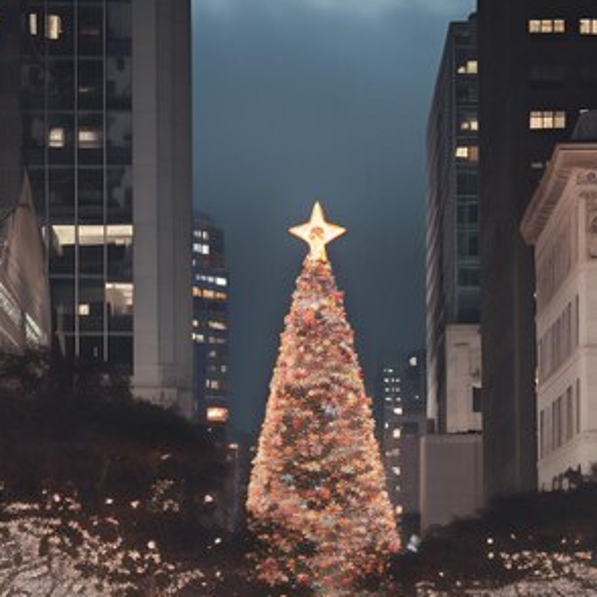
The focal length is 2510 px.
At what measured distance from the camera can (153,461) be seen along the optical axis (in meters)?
56.9

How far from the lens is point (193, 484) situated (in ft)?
250

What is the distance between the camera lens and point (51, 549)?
2065 inches

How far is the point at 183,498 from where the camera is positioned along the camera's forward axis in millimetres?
76376

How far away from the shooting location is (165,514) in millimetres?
66570

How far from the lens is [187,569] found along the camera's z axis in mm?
76041

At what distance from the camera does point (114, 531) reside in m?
52.9

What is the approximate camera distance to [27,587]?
60152mm
